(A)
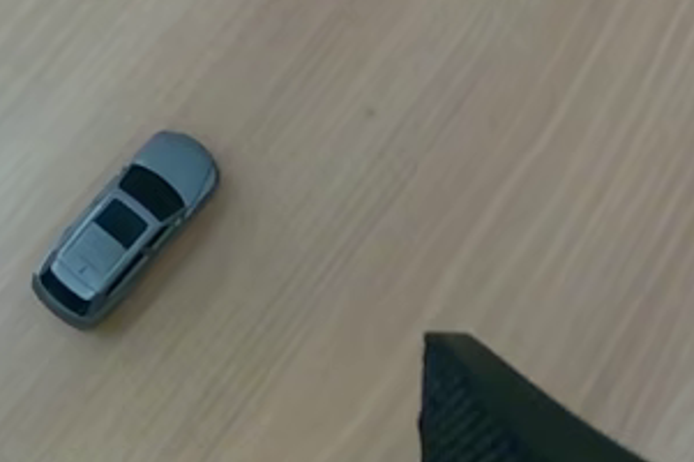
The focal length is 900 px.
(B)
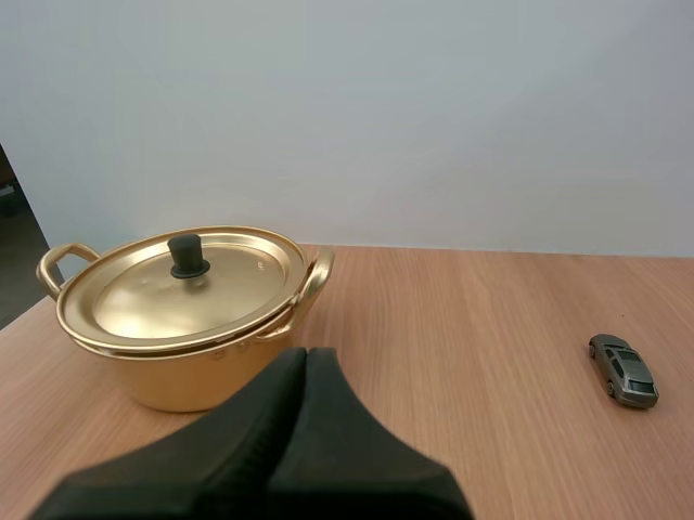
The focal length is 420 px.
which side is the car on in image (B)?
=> right
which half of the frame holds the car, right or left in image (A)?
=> left
